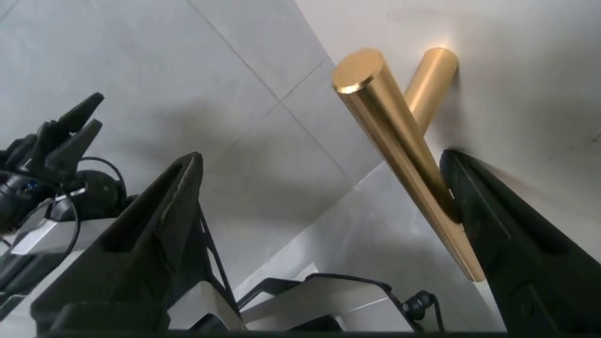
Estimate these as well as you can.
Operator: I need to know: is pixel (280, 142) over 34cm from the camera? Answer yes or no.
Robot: Yes
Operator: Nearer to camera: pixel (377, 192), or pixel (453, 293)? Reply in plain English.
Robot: Comparing pixel (377, 192) with pixel (453, 293), the nearer to the camera is pixel (453, 293).
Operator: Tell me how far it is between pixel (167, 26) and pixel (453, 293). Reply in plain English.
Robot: Pixel (453, 293) lies at a distance from pixel (167, 26) of about 77.9cm.
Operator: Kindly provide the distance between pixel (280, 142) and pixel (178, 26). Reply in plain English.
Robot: Measured in 3D, the distance from pixel (280, 142) to pixel (178, 26) is 32.2cm.
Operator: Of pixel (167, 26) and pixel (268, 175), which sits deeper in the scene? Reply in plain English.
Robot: Looking at pixel (167, 26) and pixel (268, 175), the one further back is pixel (268, 175).
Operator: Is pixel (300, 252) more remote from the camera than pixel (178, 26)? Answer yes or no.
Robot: Yes
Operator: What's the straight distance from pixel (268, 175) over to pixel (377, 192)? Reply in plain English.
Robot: From pixel (268, 175) to pixel (377, 192) it is 32.0cm.
